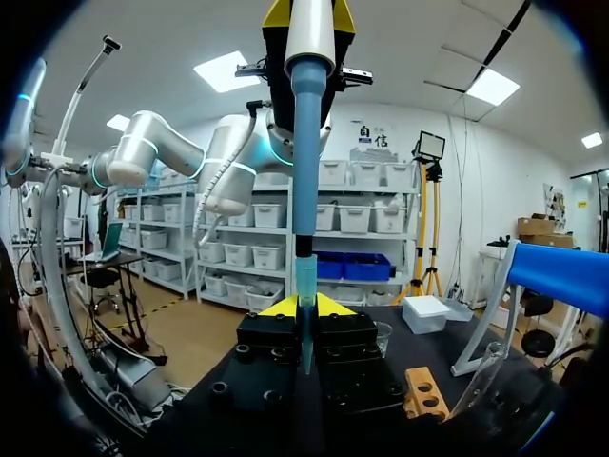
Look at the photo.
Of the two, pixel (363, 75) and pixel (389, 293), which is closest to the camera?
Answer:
pixel (363, 75)
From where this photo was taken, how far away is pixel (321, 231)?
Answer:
1.78m
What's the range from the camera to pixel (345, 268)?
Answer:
1.70m
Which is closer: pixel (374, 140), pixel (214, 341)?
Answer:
pixel (214, 341)
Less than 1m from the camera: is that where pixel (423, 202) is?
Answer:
nope
